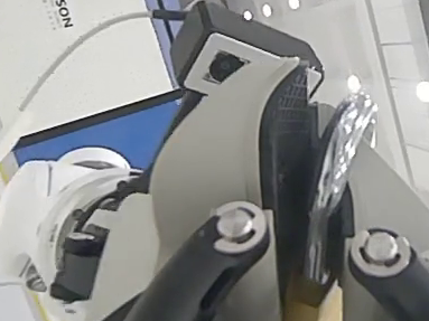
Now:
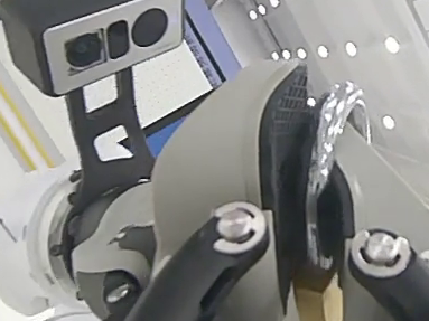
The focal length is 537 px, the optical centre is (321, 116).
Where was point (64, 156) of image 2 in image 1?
[4, 125]
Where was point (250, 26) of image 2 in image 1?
hidden
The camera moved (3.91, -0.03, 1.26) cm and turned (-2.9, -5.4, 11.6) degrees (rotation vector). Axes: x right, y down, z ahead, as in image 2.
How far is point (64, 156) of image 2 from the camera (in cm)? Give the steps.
In image 1: (4, 125)
Lens distortion: too large to triangulate
Depth by eye ≈ 291.1 cm
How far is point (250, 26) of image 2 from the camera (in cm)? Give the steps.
In image 1: hidden, so can't triangulate
Depth by eye ≈ 728.1 cm
